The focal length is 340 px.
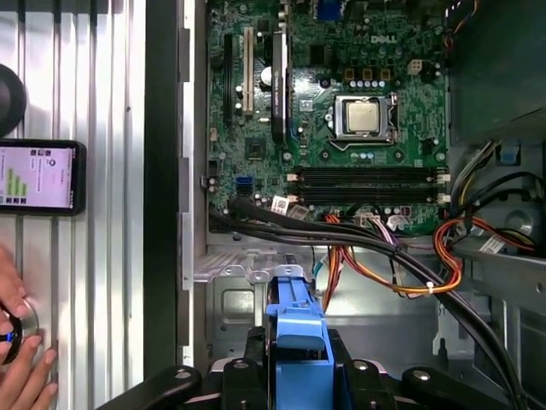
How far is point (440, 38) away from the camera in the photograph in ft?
1.130

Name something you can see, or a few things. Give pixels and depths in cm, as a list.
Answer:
- motherboard [309,129]: 34.3 cm

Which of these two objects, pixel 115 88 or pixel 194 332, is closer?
pixel 194 332

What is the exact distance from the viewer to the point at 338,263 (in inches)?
11.24

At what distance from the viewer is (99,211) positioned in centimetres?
36.2

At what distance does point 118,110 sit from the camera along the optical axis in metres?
0.364

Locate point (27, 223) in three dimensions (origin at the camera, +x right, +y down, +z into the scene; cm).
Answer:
(-26.6, 1.5, 36.1)

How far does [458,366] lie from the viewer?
0.325m

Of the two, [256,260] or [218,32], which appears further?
[218,32]

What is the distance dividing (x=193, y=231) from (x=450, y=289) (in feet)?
0.664

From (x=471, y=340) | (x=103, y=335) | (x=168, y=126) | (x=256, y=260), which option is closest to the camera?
(x=168, y=126)

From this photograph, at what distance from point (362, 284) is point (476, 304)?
0.116 meters

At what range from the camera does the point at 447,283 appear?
0.850ft

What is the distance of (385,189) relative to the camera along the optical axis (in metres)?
0.336

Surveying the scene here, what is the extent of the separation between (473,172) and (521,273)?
0.127m

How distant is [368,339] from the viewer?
35.4 centimetres

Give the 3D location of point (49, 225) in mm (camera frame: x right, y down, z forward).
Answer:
(-242, 17, 361)

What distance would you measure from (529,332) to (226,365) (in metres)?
0.233
